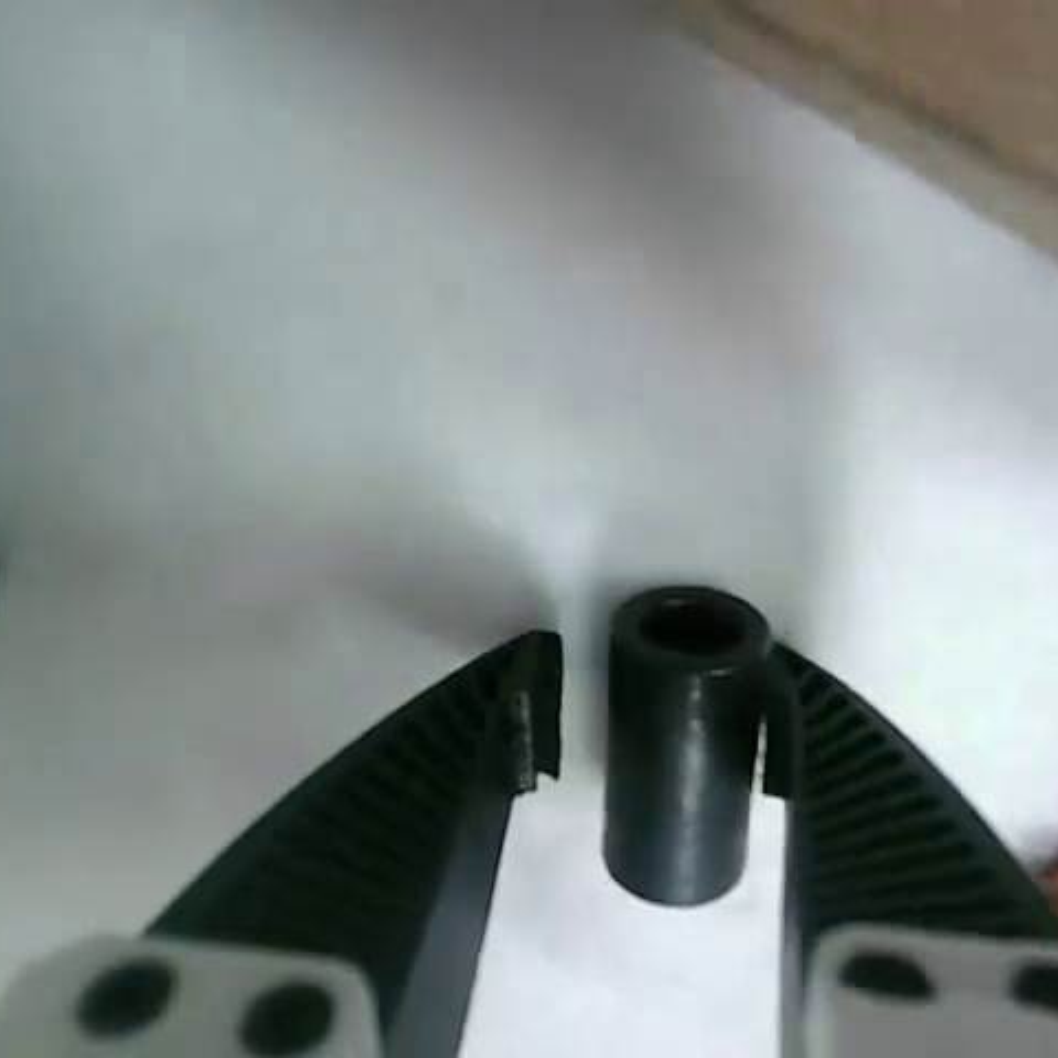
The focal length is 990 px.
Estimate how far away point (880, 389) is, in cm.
9.4
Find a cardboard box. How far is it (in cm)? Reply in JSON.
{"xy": [1006, 111], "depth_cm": 8.2}
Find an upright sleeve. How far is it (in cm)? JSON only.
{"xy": [684, 750], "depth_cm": 10.7}
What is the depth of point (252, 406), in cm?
9.8
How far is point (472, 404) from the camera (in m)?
0.097
